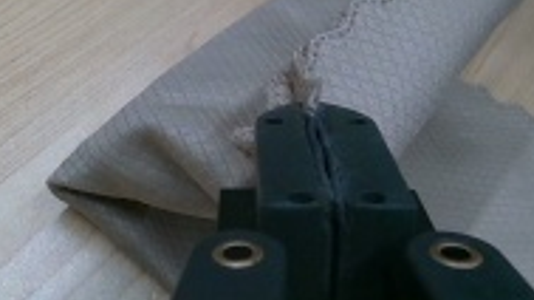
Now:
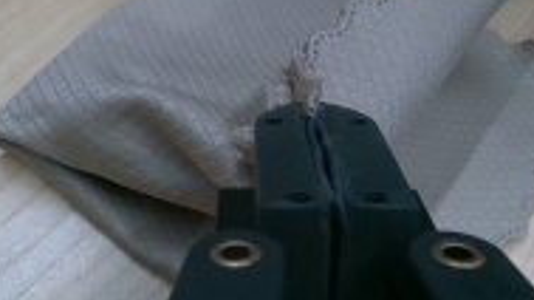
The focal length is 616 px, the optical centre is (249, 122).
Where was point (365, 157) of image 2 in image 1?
on the gripper
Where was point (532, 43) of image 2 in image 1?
out of view
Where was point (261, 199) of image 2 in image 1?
on the gripper
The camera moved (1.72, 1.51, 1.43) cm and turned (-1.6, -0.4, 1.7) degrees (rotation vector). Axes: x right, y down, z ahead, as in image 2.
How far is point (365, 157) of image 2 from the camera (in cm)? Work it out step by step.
In image 1: it moves with the camera, so can't triangulate
Estimated depth ≈ 8.9 cm
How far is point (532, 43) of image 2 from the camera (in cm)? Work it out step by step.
In image 1: out of view, so can't triangulate
Estimated depth ≈ 19.6 cm
